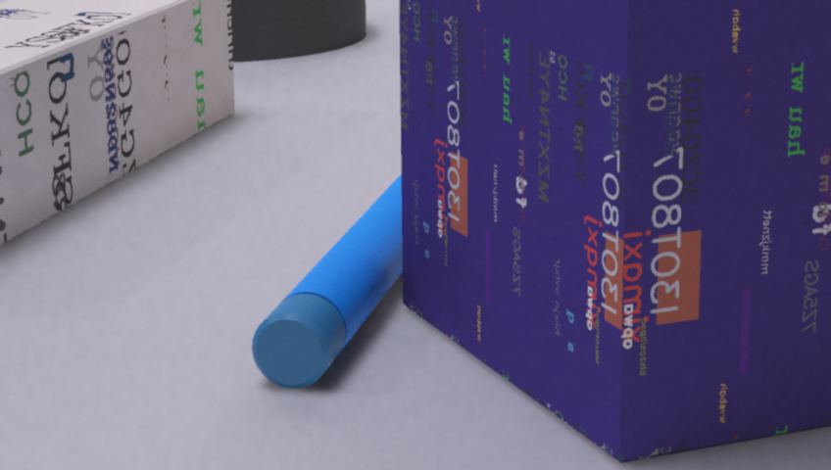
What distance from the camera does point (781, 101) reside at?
305 mm

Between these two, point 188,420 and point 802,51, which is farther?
point 188,420

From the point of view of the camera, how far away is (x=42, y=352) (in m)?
0.367

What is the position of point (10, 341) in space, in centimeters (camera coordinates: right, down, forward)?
(-7.7, 2.0, 37.3)

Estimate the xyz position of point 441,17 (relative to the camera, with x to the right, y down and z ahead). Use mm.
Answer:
(5, -40, 356)

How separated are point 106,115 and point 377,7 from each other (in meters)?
0.287

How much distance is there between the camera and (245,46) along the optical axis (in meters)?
0.648

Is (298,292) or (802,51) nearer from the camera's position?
(802,51)

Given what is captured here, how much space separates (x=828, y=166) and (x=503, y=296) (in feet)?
0.209

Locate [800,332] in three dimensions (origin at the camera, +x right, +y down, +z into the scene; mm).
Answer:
(62, 16, 318)

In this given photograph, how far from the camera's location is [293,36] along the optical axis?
25.77 inches

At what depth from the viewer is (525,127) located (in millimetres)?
328

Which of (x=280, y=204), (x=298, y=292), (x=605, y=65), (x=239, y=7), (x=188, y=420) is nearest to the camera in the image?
(x=605, y=65)

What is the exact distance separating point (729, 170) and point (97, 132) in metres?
0.217

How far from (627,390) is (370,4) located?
0.475 metres

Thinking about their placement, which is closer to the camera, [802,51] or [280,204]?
[802,51]

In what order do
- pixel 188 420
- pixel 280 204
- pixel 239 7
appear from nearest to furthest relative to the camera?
pixel 188 420, pixel 280 204, pixel 239 7

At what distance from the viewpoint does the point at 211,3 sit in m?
0.546

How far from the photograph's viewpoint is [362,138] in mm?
537

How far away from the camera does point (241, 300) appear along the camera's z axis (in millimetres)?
396

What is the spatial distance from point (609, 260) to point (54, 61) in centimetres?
19.3

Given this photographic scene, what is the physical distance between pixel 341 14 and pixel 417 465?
1.233ft

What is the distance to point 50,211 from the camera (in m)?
0.458
